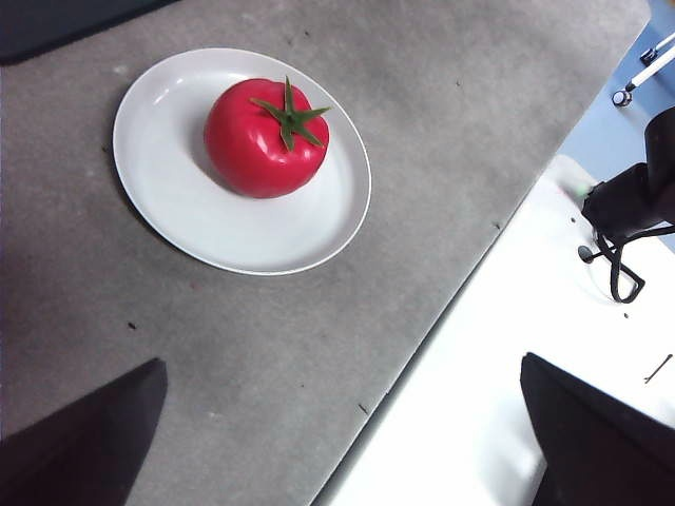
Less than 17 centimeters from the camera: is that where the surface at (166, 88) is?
Nope
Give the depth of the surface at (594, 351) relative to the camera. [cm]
About 44.6 centimeters from the camera.
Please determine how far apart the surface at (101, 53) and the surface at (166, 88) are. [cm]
I get 5.3 centimeters.
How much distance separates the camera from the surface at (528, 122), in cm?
Approximately 53.1 centimeters.
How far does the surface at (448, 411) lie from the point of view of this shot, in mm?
It's roughly 359 millimeters from the lens.
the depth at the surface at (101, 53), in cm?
The surface at (101, 53) sits about 35.0 centimeters away.
